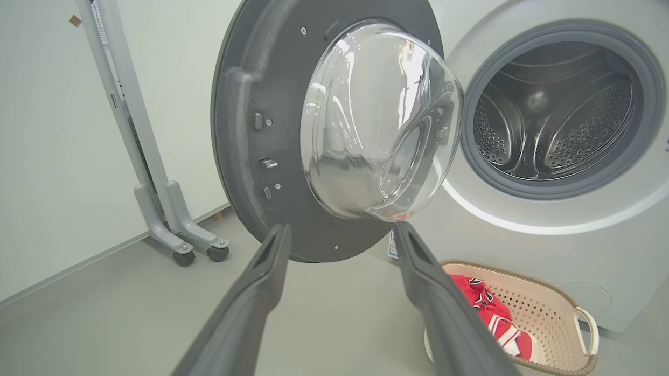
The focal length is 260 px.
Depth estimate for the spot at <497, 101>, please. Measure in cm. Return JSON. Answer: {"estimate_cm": 55.3}
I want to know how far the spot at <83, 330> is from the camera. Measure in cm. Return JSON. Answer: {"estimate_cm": 51.1}
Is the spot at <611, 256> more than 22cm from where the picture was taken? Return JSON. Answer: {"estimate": true}
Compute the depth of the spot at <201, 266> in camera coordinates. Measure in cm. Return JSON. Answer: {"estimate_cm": 73.8}
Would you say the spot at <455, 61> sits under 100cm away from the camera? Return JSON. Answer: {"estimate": true}
